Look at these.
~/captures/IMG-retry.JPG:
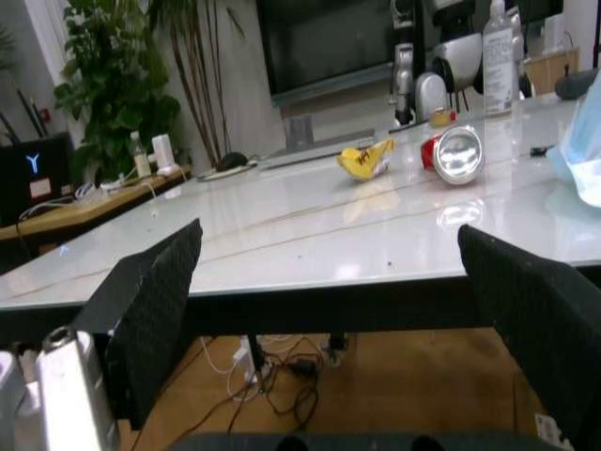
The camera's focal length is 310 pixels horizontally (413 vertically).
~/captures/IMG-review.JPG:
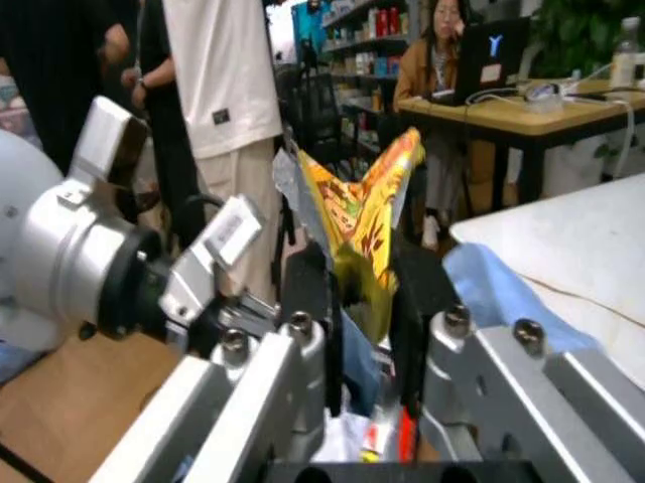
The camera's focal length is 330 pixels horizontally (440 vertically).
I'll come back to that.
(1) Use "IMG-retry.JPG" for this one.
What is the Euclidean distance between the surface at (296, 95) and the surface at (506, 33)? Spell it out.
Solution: one hundred ninety-five centimetres
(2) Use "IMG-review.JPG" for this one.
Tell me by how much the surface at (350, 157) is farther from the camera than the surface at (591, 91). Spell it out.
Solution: one hundred eighty-five centimetres
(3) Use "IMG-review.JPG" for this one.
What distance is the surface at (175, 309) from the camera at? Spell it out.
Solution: twenty-three centimetres
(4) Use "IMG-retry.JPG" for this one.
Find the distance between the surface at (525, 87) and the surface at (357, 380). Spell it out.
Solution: one hundred three centimetres
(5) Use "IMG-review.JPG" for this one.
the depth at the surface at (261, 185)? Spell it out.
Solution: one hundred eight centimetres
